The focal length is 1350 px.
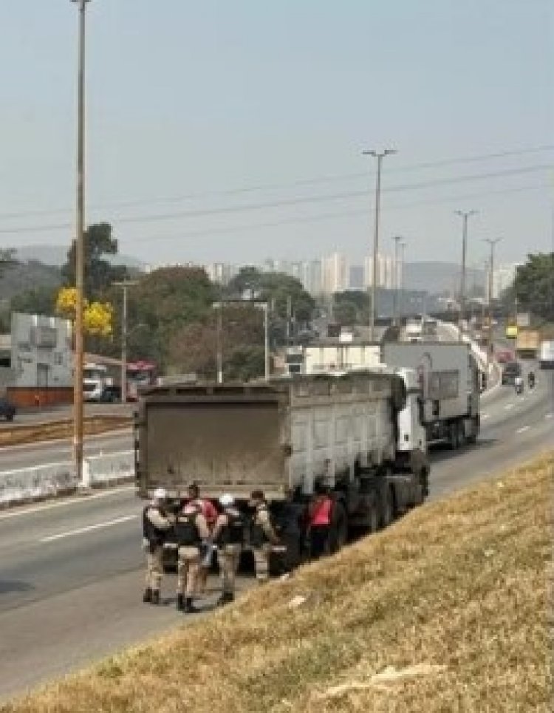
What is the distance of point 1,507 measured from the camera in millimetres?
31719

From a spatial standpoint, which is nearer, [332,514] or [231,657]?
[231,657]

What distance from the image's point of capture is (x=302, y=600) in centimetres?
1483

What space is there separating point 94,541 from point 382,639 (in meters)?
15.4

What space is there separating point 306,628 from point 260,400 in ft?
24.7

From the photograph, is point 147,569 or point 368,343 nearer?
point 147,569

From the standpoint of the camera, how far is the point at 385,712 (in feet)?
26.2

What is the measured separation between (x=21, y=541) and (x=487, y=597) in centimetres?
1646

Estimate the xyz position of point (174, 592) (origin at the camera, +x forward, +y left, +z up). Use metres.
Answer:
(19.09, 1.45, -3.35)

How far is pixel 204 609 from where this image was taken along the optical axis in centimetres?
1750

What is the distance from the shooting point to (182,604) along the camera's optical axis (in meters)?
17.4

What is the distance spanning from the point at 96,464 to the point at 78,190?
24.7ft

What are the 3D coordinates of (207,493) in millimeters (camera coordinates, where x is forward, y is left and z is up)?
(20172, 1033, -2055)

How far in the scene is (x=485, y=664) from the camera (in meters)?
8.21

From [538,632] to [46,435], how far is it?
174 feet

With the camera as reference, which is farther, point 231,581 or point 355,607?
point 231,581

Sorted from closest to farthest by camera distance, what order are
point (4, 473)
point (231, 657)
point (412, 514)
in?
point (231, 657) → point (412, 514) → point (4, 473)

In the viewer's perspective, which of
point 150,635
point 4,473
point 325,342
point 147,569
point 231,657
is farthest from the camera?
point 325,342

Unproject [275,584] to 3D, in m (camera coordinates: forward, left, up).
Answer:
(16.44, 0.02, -2.78)

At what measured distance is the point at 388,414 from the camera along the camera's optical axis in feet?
88.0

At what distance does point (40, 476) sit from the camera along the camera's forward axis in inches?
1336

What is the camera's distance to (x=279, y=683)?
396 inches

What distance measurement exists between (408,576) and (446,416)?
3101 cm
